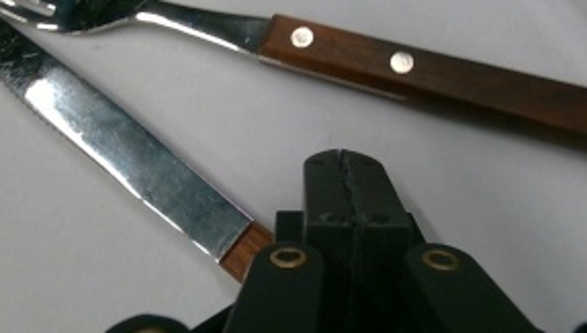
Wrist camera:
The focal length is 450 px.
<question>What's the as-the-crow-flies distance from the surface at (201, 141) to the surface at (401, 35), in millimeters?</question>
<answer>63 millimeters</answer>
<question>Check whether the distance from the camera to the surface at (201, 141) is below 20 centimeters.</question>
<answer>Yes</answer>
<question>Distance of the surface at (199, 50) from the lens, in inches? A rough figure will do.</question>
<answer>5 inches</answer>
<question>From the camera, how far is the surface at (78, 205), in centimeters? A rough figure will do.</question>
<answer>11 centimeters</answer>
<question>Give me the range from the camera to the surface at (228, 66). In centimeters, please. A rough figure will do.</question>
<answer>12 centimeters</answer>
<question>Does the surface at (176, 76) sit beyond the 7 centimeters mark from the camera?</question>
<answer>Yes</answer>
